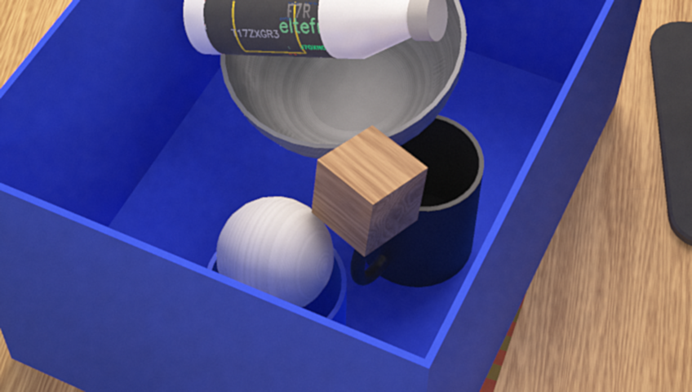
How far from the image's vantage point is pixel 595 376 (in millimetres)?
964

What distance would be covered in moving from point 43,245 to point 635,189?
46.4 cm

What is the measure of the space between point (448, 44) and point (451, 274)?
0.167m

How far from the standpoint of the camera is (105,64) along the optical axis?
931 millimetres

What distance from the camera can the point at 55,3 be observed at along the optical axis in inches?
45.88

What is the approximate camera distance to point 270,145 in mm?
1075

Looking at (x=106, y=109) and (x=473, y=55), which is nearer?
(x=106, y=109)

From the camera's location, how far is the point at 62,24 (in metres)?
0.856

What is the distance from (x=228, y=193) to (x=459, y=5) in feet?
0.783

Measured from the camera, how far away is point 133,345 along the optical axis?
0.860 metres

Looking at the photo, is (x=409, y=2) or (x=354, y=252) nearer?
(x=409, y=2)

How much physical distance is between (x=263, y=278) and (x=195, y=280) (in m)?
0.083

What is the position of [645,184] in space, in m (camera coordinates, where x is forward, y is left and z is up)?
(1.060, -0.226, 0.008)

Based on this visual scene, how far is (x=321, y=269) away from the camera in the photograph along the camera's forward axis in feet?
2.784

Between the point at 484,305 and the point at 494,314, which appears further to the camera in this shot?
the point at 494,314

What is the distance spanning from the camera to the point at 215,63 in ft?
3.636

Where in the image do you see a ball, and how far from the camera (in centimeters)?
[277, 250], 83.3 centimeters

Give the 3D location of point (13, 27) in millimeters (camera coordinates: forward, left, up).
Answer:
(1149, 271, 138)
